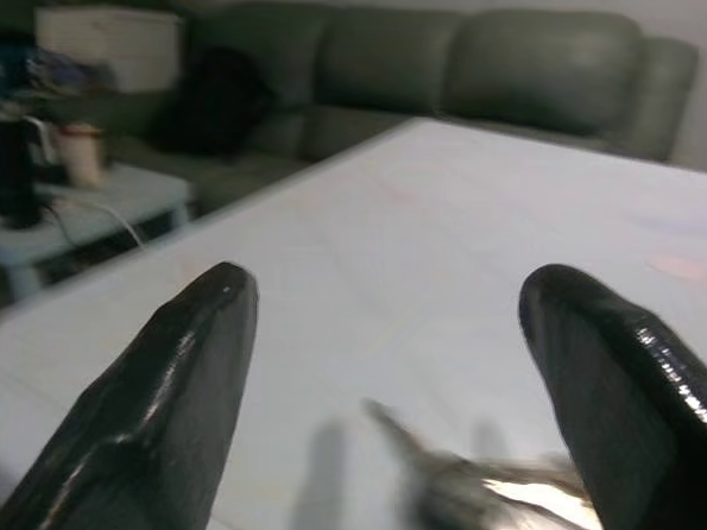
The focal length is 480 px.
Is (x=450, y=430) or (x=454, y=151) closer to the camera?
(x=450, y=430)

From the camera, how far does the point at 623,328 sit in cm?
7.0

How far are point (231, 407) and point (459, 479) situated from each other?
0.153 m

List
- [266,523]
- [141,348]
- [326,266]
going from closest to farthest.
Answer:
1. [141,348]
2. [266,523]
3. [326,266]

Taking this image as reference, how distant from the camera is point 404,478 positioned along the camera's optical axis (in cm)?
20.5

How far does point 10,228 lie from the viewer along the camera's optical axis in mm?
1005

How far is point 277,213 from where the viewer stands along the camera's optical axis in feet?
1.461

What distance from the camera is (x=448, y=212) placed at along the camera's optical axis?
481 mm

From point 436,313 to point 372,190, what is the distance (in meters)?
0.235

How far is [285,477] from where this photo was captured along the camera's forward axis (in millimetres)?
202

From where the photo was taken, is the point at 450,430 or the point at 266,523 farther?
the point at 450,430

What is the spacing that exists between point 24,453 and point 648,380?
0.232 m

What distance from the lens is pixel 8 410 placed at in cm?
22.0

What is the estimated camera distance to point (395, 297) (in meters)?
0.333

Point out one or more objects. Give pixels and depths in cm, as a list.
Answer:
- keys (475,493): 19.9 cm

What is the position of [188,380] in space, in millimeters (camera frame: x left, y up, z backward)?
(22, -15, -64)

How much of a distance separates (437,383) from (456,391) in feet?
0.035

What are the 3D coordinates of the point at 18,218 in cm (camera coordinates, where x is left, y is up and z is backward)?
(69.2, 9.7, -99.8)
